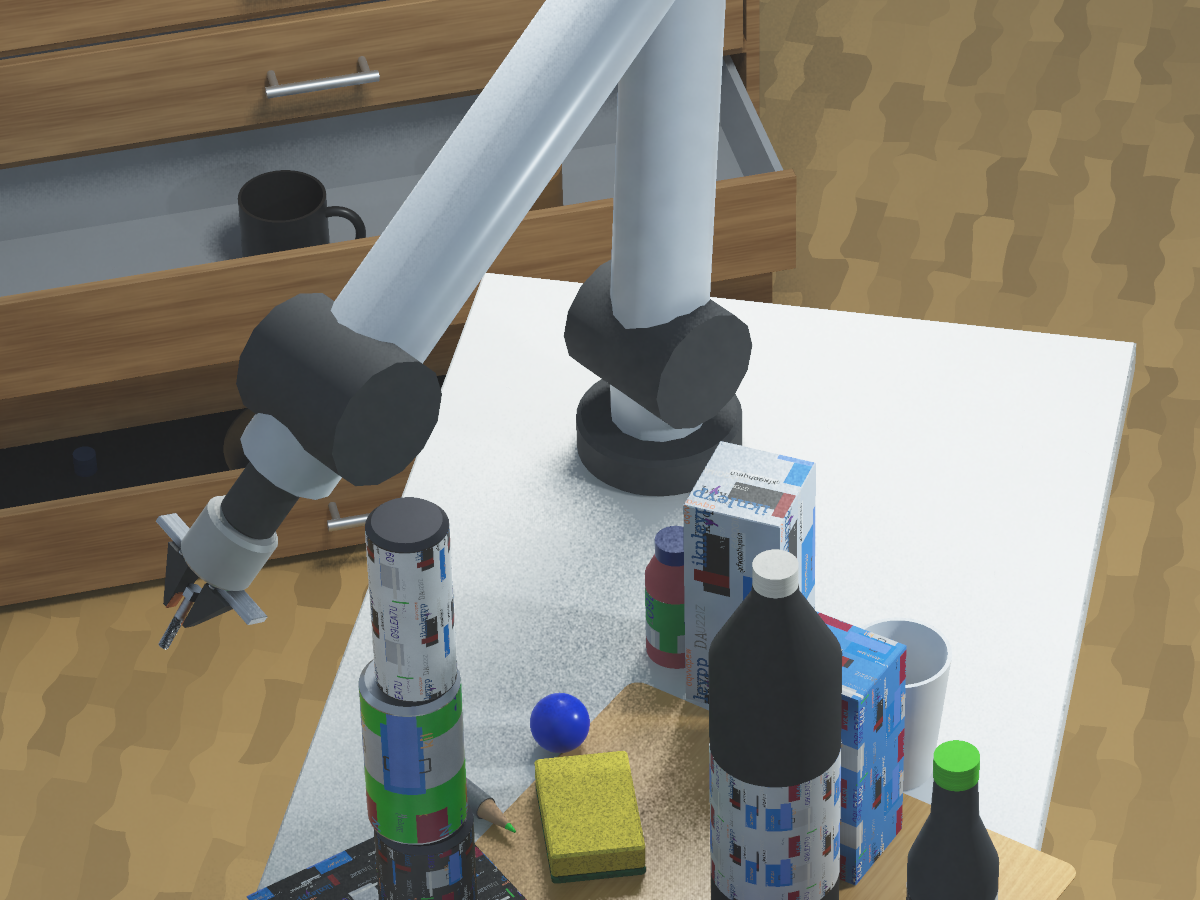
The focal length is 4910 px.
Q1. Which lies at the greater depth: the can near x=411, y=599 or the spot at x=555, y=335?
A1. The farther one is the spot at x=555, y=335.

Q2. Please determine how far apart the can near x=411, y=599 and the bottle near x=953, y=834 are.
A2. Roughly 0.39m.

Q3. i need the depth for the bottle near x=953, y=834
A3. 3.17m or so.

